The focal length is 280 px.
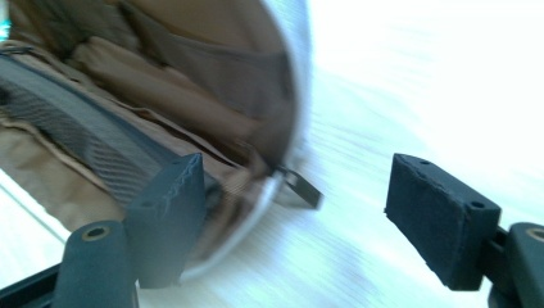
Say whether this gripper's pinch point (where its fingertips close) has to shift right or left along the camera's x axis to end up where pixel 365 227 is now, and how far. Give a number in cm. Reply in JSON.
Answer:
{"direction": "right", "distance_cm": 4.2}

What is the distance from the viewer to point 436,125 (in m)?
0.182

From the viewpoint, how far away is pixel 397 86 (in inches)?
7.98

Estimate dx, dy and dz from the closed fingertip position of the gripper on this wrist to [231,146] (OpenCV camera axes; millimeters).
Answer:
(-32, -13, 49)

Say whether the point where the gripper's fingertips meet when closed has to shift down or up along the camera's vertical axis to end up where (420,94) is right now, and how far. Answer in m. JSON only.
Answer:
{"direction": "up", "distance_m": 0.051}

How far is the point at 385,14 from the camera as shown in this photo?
0.251m

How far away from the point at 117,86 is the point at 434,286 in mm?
224

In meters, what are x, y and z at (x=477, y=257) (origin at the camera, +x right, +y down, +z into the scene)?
(0.051, 0.025, 0.068)

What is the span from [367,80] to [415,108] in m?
0.040

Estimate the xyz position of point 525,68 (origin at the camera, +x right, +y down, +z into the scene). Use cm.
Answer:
(18.7, -6.3, 20.4)

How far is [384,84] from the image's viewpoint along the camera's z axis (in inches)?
8.07

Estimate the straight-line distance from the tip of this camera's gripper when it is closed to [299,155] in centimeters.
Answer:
6.5

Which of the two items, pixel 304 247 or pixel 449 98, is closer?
pixel 304 247

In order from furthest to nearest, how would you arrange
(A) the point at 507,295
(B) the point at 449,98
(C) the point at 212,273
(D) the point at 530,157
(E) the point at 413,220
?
(B) the point at 449,98
(D) the point at 530,157
(C) the point at 212,273
(E) the point at 413,220
(A) the point at 507,295

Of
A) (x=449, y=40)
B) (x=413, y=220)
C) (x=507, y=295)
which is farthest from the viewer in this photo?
(x=449, y=40)

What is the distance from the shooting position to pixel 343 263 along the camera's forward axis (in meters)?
0.140

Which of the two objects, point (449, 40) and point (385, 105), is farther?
point (449, 40)

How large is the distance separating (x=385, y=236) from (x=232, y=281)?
3.24 inches

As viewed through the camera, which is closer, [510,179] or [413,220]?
[413,220]

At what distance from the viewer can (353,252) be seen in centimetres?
14.3

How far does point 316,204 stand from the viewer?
157 millimetres

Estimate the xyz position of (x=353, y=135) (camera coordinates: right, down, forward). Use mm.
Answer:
(54, -13, 182)

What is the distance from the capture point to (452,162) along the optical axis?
6.57 inches

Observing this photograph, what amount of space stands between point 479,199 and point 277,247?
0.099 metres

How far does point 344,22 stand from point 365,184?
6.34 inches

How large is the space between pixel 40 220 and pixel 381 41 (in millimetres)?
272

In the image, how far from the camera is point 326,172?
169 millimetres
